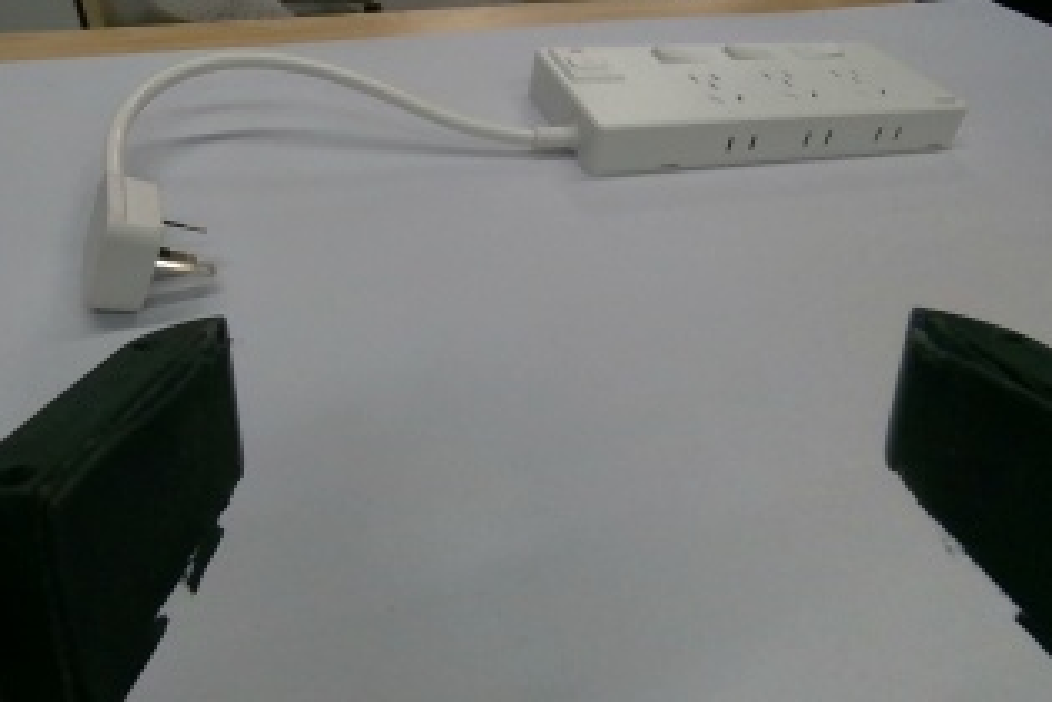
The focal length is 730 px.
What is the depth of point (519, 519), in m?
0.193
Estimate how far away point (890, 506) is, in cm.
20.6
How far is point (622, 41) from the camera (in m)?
0.464
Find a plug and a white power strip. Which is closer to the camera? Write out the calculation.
Plug: pixel (131, 259), depth ≈ 22.7 cm
White power strip: pixel (672, 108), depth ≈ 33.9 cm
Comparison: 22.7 < 33.9
Closer to the camera: plug
